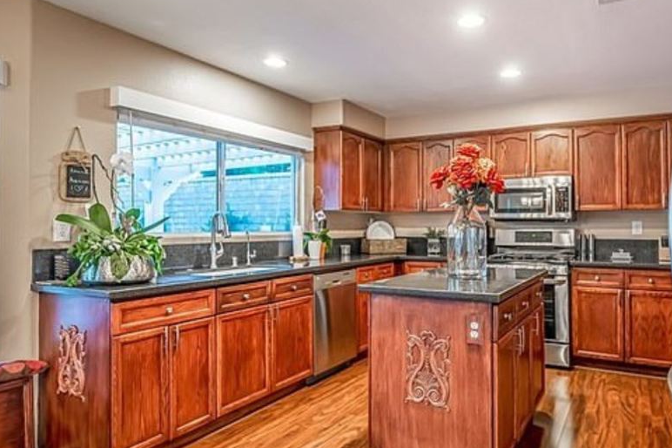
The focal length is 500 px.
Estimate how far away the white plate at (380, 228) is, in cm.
568.8
